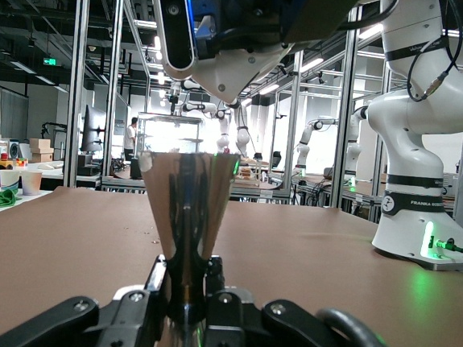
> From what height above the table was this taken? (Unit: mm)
203
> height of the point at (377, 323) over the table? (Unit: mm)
0
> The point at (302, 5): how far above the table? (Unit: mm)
291
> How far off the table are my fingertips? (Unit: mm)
132
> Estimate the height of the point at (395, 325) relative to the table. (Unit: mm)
0
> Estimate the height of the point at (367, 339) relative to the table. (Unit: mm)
151
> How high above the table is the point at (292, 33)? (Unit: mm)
286
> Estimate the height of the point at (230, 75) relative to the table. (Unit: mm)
271
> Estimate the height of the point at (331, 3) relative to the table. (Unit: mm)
292
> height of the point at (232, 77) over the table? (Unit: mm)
270
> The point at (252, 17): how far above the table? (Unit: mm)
303
